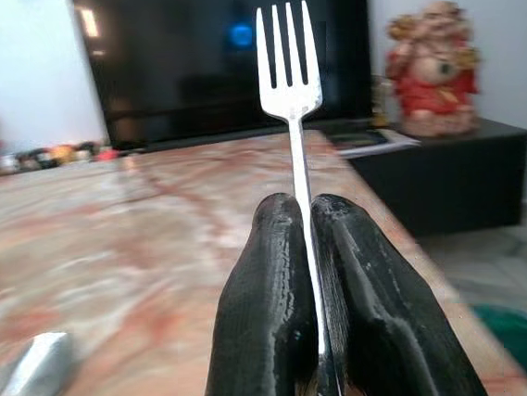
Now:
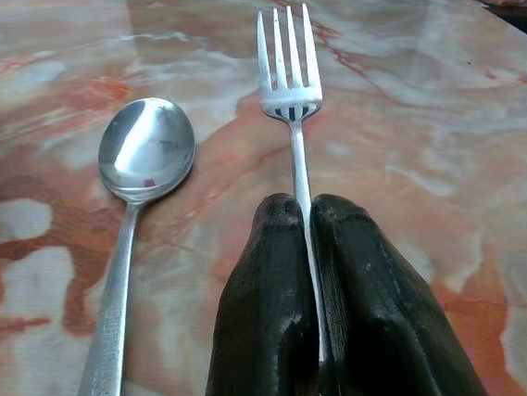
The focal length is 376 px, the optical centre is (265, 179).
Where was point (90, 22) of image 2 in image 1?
[48, 252]
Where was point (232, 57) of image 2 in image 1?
[140, 269]
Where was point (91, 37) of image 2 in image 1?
[44, 268]
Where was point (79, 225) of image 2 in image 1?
out of view
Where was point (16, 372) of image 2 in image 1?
out of view
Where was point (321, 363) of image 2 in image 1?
on the gripper
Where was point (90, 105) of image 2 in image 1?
[20, 336]
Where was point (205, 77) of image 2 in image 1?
[112, 293]
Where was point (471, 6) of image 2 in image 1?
[349, 175]
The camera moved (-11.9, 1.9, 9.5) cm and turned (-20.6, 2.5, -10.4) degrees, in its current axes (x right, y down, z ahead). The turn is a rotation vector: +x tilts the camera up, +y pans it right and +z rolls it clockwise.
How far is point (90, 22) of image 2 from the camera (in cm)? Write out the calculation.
Same point in image 1: (48, 252)
Lens distortion: small
Corrected for the turn = (48, 252) rotated by (20.6, -2.5, 10.4) degrees = (25, 72)
Disparity in x = 25 − 90 = -65 px
Pixels from centre = 25 − 265 = -240 px
Depth = (focal length × move right − pixels from centre × move ahead) ÷ disparity = (376 × (-11.9) − (-240) × 9.5) ÷ (-65) = (-4474.4 − (-2280)) ÷ (-65) = -2194.4 ÷ (-65) = 33.8 cm
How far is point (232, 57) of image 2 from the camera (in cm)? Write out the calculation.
Same point in image 1: (140, 269)
Lens distortion: small
Corrected for the turn = (140, 269) rotated by (20.6, -2.5, 10.4) degrees = (121, 107)
Disparity in x = 121 − 232 = -111 px
Pixels from centre = 121 − 265 = -144 px
Depth = (focal length × move right − pixels from centre × move ahead) ÷ disparity = (376 × (-11.9) − (-144) × 9.5) ÷ (-111) = (-4474.4 − (-1368)) ÷ (-111) = -3106.4 ÷ (-111) = 28.0 cm
